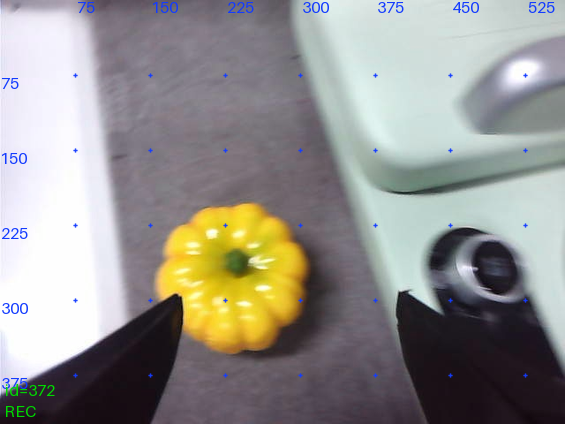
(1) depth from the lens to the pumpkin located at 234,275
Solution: 206 mm
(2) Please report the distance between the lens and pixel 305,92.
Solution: 307 mm
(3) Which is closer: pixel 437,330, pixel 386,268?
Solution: Pixel 437,330
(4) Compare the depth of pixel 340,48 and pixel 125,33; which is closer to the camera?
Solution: Pixel 340,48
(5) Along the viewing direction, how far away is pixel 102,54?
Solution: 305 mm
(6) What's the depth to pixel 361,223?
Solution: 226 mm
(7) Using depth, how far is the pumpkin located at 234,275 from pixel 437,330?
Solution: 128 mm
